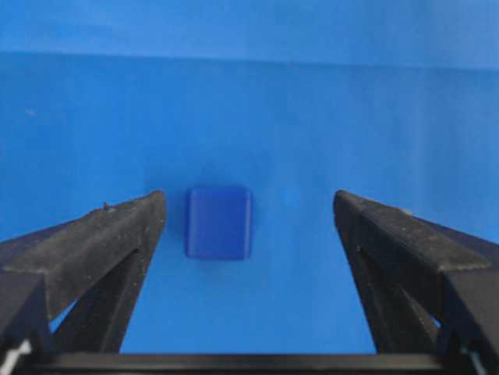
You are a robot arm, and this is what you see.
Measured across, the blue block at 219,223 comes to 3.8 cm.
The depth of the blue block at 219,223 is 28.9 cm.
